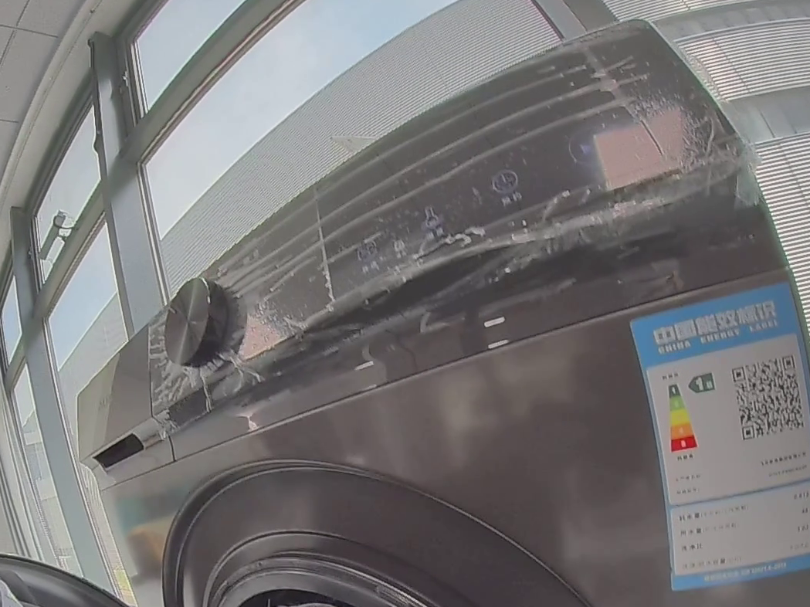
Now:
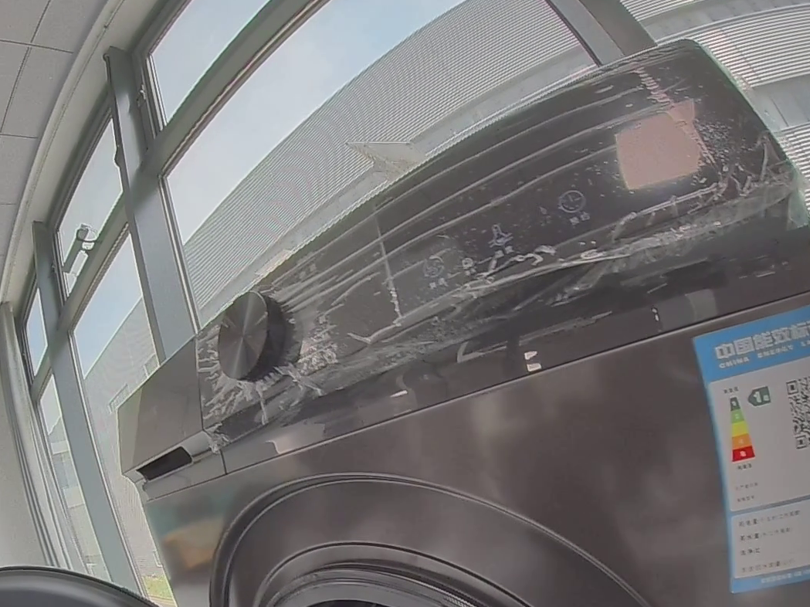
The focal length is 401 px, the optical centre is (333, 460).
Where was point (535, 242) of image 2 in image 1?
[466, 223]
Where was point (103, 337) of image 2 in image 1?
[79, 327]
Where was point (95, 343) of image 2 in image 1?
[70, 333]
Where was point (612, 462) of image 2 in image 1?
[546, 451]
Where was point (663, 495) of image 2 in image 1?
[600, 486]
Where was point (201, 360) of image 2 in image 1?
[152, 346]
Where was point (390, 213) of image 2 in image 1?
[330, 198]
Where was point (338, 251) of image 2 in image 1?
[280, 237]
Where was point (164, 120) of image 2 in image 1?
[145, 108]
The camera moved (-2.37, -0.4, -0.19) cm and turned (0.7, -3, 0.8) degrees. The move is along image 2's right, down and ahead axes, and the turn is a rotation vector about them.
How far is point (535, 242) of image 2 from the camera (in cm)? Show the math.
Same point in image 1: (466, 223)
Lens distortion: too large to triangulate
Depth by eye ≈ 14.4 cm
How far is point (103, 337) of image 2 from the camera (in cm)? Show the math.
Same point in image 1: (79, 327)
Lens distortion: too large to triangulate
Depth by eye ≈ 206.3 cm
